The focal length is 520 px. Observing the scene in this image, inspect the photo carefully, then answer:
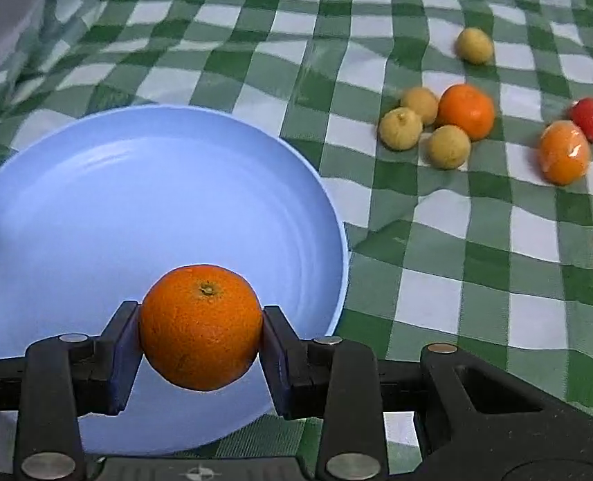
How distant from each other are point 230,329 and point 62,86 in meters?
0.243

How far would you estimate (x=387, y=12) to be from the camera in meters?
0.388

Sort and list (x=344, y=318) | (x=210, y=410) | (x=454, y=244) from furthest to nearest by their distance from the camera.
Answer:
(x=454, y=244) > (x=344, y=318) > (x=210, y=410)

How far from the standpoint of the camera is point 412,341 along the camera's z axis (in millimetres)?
240

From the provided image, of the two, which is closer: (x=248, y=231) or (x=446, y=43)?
(x=248, y=231)

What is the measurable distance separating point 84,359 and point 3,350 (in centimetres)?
15.1

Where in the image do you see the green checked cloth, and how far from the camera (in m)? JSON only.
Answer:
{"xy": [518, 320], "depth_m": 0.248}

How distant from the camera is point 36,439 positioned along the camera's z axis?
0.060 m

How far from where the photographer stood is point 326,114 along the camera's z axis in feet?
1.073

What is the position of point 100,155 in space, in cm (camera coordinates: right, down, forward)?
(-11.1, -4.8, 27.8)

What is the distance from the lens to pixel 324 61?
342 millimetres

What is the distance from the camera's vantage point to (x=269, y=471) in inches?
2.37

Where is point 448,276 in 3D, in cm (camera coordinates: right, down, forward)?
(8.0, 2.0, 26.2)

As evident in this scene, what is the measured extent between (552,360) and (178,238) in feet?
0.663

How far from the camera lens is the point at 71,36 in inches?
13.92

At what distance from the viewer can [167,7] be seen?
15.19 inches

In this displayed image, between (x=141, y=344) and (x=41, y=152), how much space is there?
0.184 m

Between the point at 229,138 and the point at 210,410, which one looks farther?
the point at 229,138
